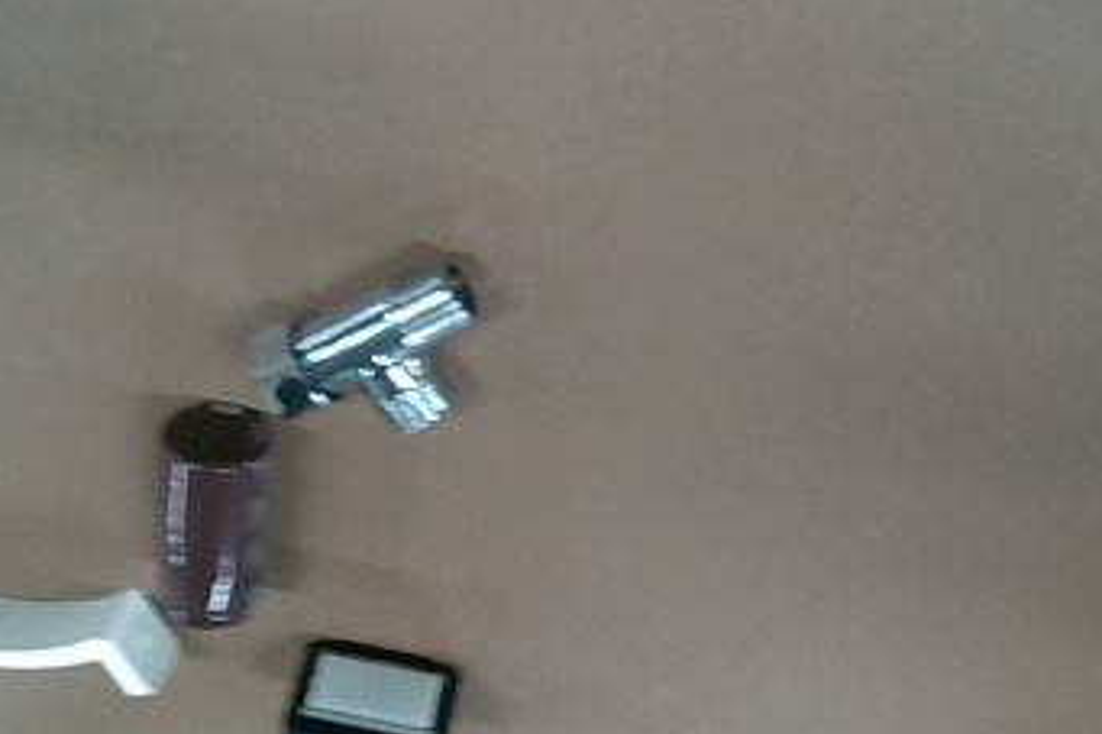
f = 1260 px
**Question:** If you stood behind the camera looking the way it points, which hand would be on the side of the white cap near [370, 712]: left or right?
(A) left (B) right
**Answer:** A

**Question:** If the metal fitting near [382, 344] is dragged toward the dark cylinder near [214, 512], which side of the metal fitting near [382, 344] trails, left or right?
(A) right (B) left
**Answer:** A

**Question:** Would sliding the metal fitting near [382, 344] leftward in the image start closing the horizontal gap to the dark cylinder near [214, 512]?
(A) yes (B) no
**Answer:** A

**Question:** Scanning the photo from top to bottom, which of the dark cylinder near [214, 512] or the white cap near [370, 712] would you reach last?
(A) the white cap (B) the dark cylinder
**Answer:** A

